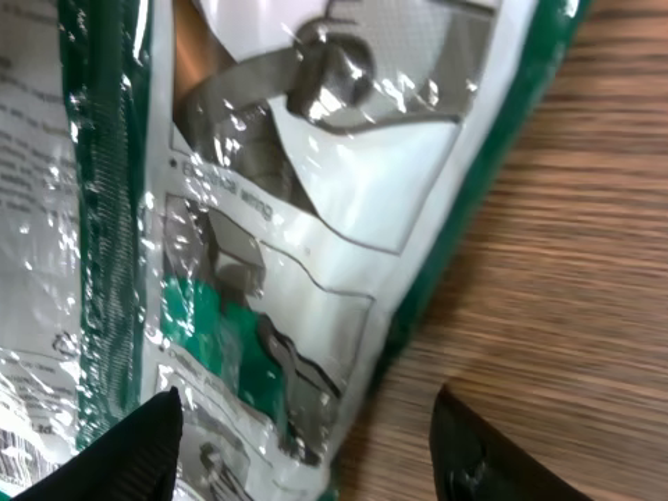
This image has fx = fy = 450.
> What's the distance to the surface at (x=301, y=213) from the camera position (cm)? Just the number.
7.4
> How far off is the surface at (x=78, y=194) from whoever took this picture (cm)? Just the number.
9.6
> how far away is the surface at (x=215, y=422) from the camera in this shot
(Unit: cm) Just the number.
9.8
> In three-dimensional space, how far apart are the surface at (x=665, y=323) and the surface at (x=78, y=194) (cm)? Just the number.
11.5
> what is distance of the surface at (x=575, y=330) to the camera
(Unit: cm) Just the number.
8.2
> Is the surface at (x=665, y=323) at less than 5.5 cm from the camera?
No.
